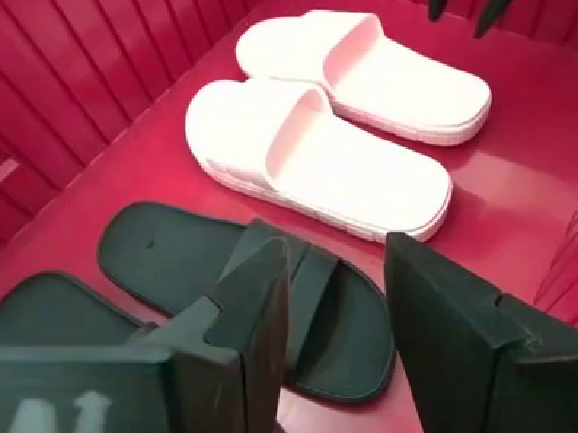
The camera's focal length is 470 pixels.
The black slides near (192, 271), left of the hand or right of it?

Left.

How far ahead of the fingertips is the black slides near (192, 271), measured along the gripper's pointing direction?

20.2 cm.

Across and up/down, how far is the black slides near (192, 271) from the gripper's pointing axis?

Left by 8.7 cm; down by 12.8 cm.

